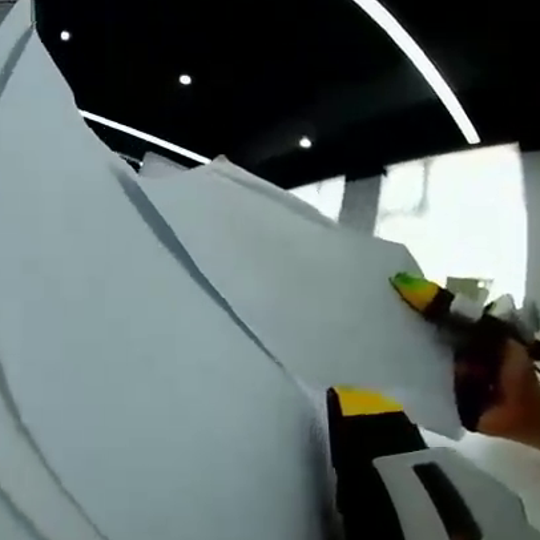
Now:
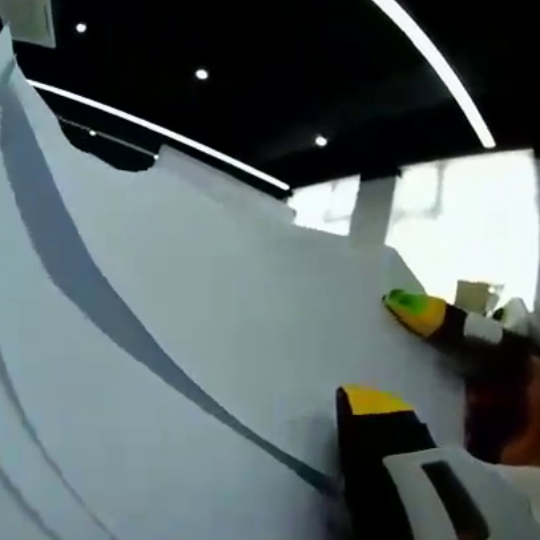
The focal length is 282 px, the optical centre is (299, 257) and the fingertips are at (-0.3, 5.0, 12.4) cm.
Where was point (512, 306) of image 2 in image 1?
[502, 301]
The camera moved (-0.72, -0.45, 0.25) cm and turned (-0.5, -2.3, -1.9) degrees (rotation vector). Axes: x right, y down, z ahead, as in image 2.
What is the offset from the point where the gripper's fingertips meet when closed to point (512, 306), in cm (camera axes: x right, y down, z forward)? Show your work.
In image 1: (502, 301)
Lens distortion: too large to triangulate
Depth by eye ≈ 22.1 cm
Right of the camera ≈ 21.6 cm
Down from the camera ≈ 5.0 cm
Offset = (right, down, depth) - fingertips = (21.6, 5.0, 22.1) - (-0.3, 5.0, 12.4) = (21.9, 0.0, 9.7) cm
Between the fingers? no
